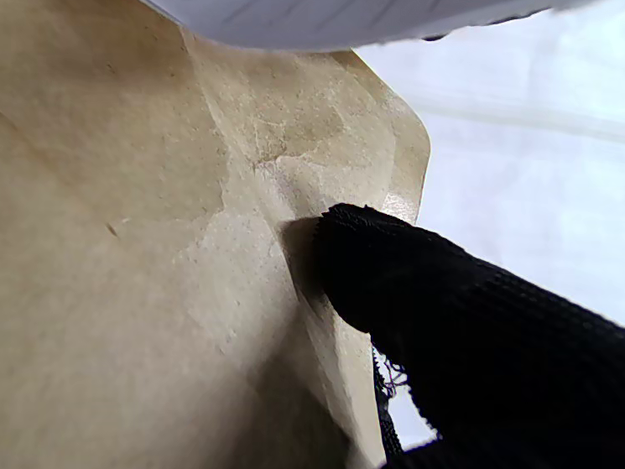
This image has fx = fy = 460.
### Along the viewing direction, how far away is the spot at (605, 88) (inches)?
30.6 inches

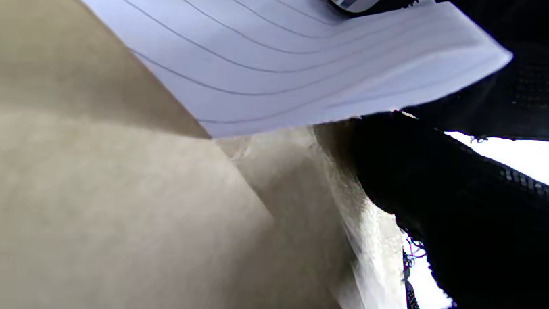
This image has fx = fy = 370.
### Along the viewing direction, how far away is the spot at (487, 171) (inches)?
2.8 inches

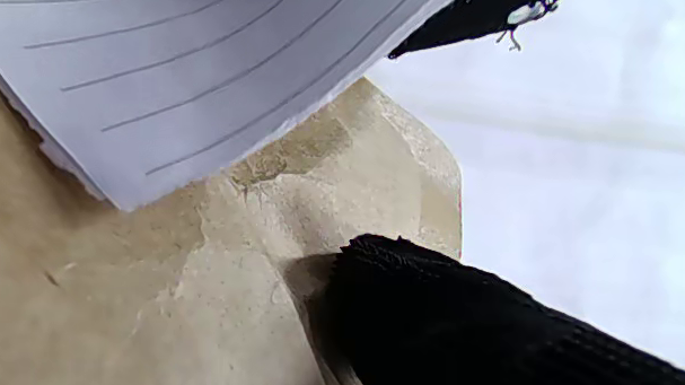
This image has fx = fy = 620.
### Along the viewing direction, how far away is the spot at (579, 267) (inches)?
24.7 inches

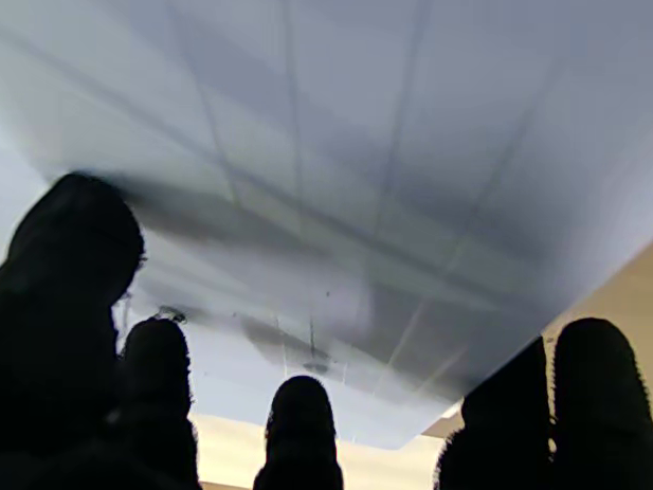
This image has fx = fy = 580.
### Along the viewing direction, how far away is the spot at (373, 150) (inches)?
3.5 inches

